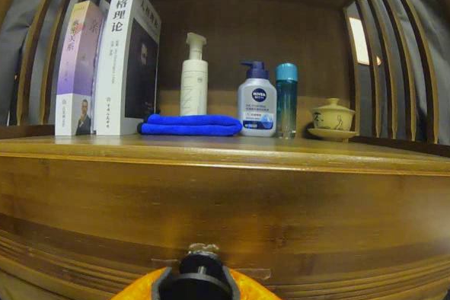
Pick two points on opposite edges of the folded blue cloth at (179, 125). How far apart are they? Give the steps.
Real span ≈ 13.5 cm
Endpoints: (141, 125), (241, 125)
Span in pixels = 241 - 141 = 100 px
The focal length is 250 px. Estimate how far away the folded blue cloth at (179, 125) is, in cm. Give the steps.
Distance = focal length · real span / span in pixels = 250 · 13.5 / 100 = 33.8 cm
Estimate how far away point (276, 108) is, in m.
0.372
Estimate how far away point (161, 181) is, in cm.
14.1
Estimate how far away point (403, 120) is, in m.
0.277
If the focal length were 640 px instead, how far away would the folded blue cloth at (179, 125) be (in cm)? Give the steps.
Distance = focal length · real span / span in pixels = 640 · 13.5 / 100 = 86.4 cm
